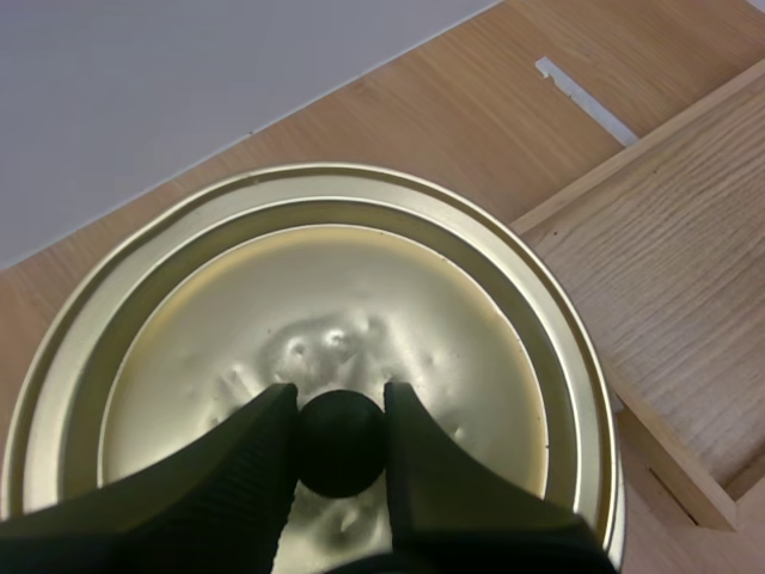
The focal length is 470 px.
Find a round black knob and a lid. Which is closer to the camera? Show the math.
Round black knob: at (341, 425), depth ≈ 11.5 cm
Lid: at (323, 278), depth ≈ 14.9 cm
Compare the depths: 11.5 < 14.9
Answer: round black knob
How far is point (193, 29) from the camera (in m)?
0.325
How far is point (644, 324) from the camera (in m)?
0.233
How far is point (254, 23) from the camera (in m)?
0.325
